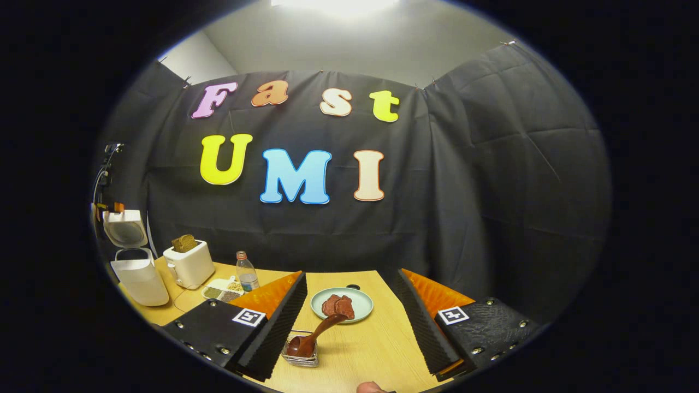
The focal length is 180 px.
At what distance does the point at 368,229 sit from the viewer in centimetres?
90.6

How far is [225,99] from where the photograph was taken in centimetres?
69.8

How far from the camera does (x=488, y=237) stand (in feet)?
1.847

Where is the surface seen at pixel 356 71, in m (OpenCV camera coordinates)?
(0.043, -1.080, 0.967)

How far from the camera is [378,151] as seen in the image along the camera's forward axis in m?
0.929

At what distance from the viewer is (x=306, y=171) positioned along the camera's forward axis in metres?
0.844

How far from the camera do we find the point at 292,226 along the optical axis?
0.826m

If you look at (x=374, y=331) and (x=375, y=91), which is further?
(x=375, y=91)

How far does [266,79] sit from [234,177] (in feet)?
2.434

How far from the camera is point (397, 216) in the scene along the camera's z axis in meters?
0.942

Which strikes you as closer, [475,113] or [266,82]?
[475,113]

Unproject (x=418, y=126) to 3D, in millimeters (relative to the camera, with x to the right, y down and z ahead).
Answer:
(426, -530, 967)

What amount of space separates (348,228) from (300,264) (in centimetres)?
32.9

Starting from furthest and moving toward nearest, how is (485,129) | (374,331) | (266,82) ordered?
1. (266,82)
2. (485,129)
3. (374,331)

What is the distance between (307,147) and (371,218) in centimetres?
53.4

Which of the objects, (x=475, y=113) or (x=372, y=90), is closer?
(x=475, y=113)

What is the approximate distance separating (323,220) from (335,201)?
0.411 ft

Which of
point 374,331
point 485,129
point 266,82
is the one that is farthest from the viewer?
point 266,82

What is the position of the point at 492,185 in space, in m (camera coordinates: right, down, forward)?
(0.614, -0.071, 0.572)

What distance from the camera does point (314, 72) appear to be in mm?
842

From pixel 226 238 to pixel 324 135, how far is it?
818mm

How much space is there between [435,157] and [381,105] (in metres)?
0.495

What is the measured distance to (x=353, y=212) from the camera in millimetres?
891
